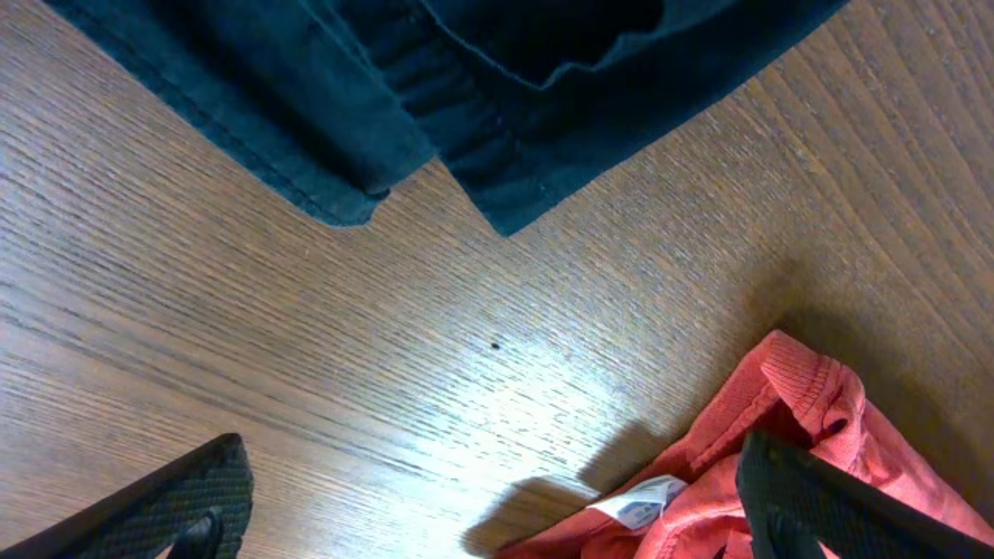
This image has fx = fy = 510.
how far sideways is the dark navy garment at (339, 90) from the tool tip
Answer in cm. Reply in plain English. To be in line with the dark navy garment, the fingertips should slide 2.8 cm left.
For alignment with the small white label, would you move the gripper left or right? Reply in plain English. In the photo, the small white label is found to the right of the gripper.
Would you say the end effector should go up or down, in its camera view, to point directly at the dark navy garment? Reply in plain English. In this camera frame, the fingers aim at the dark navy garment once they move up.
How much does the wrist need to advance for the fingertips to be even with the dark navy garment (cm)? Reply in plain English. Counting only the direction the gripper points, the dark navy garment is ahead of the jaw tips by 2.5 cm.
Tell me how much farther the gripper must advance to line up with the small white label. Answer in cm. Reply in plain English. The remaining forward travel before the fingers are even with the small white label is 7.2 cm.
